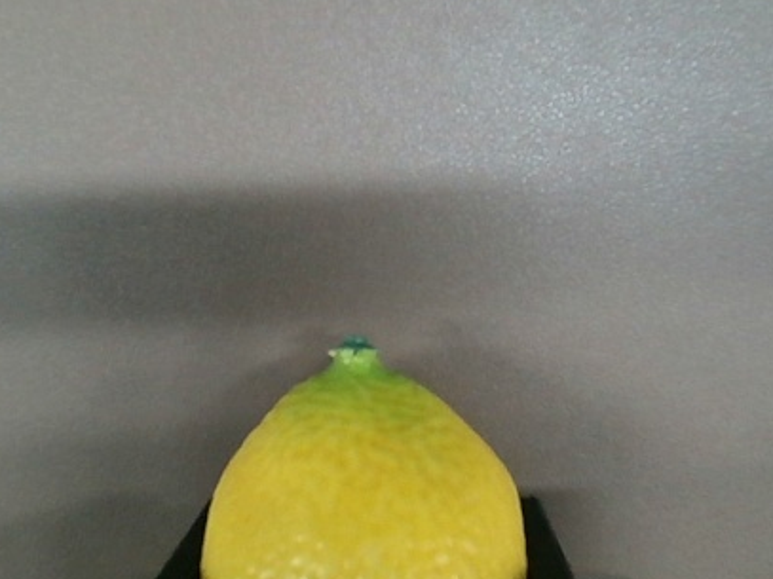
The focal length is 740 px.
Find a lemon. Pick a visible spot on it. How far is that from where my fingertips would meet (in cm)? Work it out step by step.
Where the fingertips would meet: pixel (376, 526), depth ≈ 16.4 cm
Lemon: pixel (363, 564), depth ≈ 10.8 cm
Forward = object depth - fingertip depth = 10.8 - 16.4 = -5.6 cm
Right of the fingertips ≈ 0.2 cm
Down from the fingertips ≈ -1.5 cm
Distance = sqrt(forward^2 + right^2 + down^2) = sqrt((-5.6)^2 + 0.2^2 + (-1.5)^2) = 5.8 cm
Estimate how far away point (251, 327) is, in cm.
15.5
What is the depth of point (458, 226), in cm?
15.3
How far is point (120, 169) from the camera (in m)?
0.150
